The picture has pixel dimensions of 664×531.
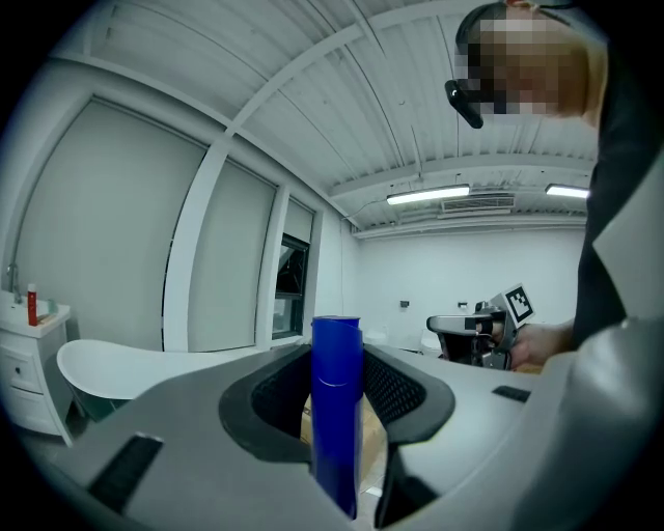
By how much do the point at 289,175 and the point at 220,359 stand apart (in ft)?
7.578

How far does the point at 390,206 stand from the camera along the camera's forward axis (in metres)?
2.872

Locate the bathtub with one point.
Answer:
(115,366)

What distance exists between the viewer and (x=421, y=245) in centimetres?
304.7

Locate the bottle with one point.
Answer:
[335, 414]

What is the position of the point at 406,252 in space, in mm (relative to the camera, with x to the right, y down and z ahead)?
(1549, -330, 3201)

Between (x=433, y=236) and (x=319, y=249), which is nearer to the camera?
(x=319, y=249)

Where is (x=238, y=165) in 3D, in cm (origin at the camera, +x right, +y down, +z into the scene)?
(-115.8, -123.5, 151.2)

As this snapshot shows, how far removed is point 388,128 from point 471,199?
178.8 cm

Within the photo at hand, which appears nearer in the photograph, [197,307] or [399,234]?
[197,307]

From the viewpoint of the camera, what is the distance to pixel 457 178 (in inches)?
68.98

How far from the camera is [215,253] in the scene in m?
1.386

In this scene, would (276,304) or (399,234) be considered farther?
(399,234)

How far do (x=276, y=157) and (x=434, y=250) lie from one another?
319.6cm

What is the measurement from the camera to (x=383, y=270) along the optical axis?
3.391 metres

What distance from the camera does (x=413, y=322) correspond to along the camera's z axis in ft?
9.368

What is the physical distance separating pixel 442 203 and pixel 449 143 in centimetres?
111.3

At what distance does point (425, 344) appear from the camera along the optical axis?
2273mm

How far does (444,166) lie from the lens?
1494 mm
